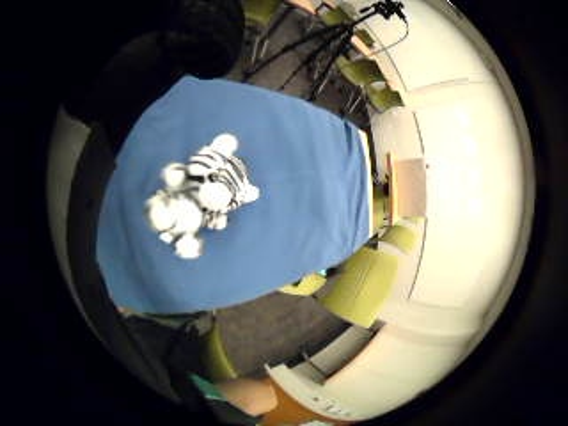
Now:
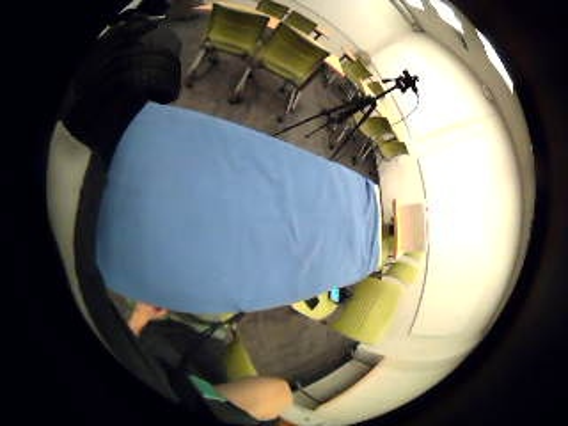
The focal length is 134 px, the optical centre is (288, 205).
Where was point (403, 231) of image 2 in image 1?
[400, 190]
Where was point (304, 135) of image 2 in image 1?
[277, 86]
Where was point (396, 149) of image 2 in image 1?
[389, 100]
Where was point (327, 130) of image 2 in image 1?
[306, 79]
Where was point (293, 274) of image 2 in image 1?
[215, 270]
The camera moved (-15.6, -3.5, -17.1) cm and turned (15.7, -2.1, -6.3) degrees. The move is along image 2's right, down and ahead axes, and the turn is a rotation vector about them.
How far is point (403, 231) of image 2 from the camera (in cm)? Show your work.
Same point in image 1: (400, 190)
Lens distortion: too large to triangulate
Depth by eye ≈ 92.3 cm
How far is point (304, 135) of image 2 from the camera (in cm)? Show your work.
Same point in image 1: (277, 86)
Lens distortion: too large to triangulate
Depth by eye ≈ 158.6 cm
